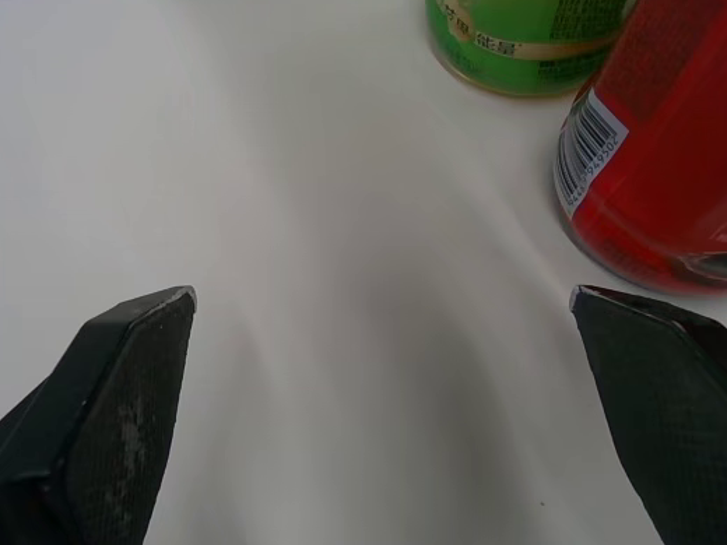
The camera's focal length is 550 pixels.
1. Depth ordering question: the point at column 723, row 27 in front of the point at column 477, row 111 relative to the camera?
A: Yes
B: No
A
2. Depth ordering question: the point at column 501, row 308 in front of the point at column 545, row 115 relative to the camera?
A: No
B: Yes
B
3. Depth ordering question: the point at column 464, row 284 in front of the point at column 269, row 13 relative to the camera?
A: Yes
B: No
A
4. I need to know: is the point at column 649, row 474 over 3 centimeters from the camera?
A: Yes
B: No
A
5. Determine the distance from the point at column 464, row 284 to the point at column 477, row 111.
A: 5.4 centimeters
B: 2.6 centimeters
A
